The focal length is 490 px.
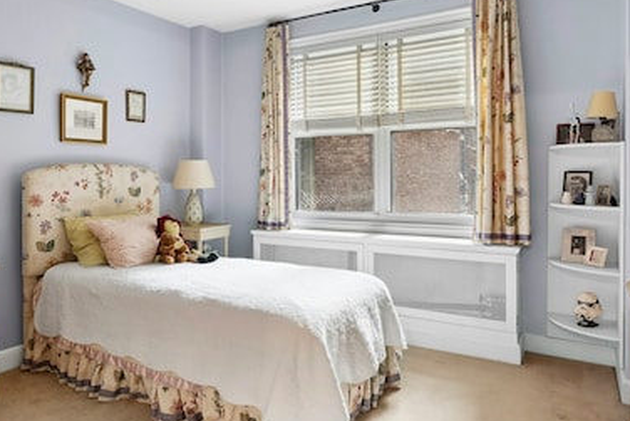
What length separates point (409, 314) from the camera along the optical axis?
12.6 ft

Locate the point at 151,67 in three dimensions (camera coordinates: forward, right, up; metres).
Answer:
(4.10, -1.43, 1.24)

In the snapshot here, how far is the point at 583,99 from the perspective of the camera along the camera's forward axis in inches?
134

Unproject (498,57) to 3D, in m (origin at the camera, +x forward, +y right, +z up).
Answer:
(3.50, 1.27, 1.08)

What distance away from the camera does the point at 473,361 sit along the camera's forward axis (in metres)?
3.53

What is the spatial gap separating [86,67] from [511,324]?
138 inches

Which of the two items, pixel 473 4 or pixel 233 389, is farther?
pixel 473 4

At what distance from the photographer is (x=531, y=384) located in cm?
316

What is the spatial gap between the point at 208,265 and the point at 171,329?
0.70 m

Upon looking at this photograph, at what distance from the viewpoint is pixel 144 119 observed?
4072mm

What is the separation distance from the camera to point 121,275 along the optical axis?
2884 millimetres

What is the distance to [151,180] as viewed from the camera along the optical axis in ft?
13.1

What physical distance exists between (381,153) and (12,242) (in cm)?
283

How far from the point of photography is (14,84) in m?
3.04

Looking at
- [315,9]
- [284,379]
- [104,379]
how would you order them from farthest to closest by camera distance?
1. [315,9]
2. [104,379]
3. [284,379]

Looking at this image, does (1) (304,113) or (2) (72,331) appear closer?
(2) (72,331)

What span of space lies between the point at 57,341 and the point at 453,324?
8.75 feet

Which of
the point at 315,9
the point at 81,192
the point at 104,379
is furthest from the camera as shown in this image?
the point at 315,9

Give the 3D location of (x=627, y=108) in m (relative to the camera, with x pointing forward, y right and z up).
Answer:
(2.84, 1.70, 0.57)

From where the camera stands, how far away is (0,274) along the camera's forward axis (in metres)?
3.10

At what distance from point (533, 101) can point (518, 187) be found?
0.62 metres

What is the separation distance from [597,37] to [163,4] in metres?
3.18

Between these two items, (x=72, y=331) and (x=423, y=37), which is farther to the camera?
(x=423, y=37)
